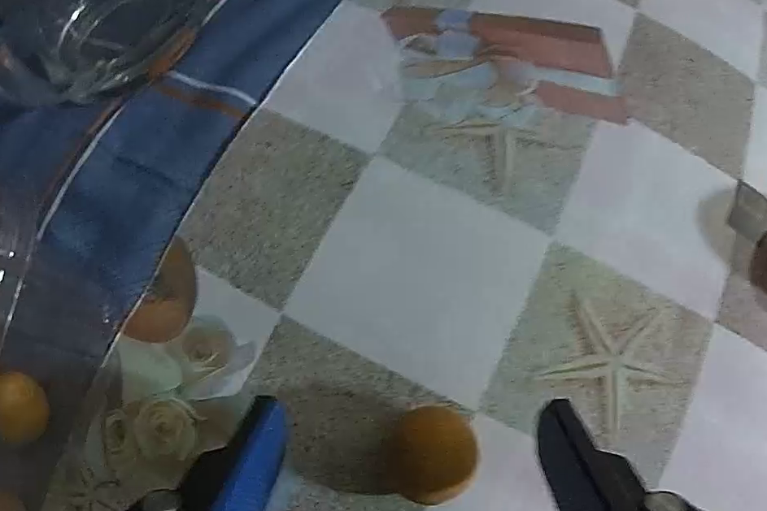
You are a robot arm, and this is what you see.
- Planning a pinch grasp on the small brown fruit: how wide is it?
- 25 millimeters
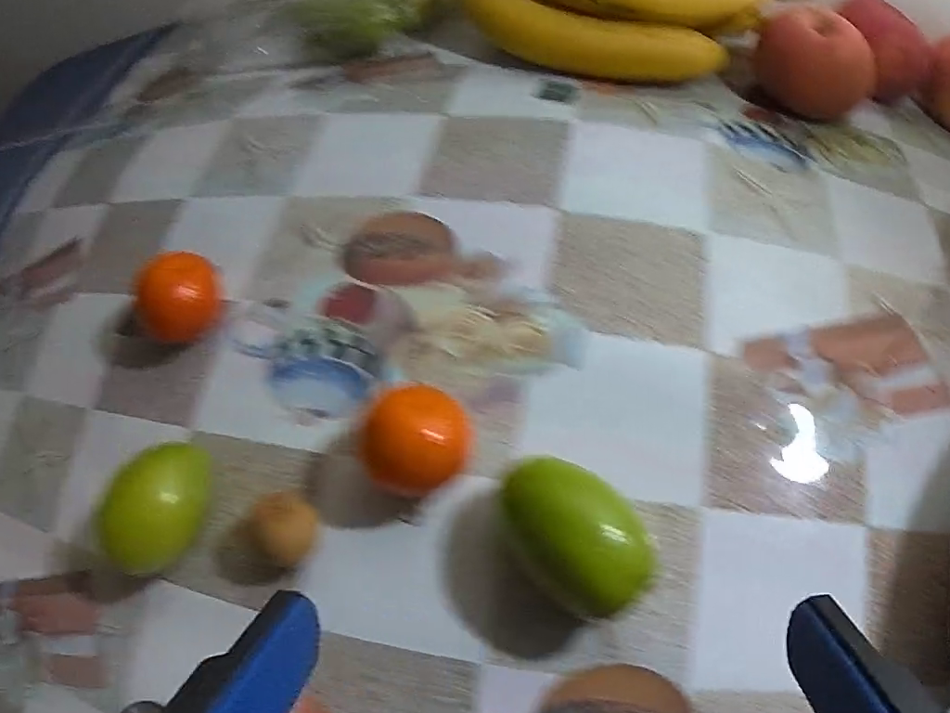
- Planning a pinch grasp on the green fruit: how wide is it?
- 35 millimeters
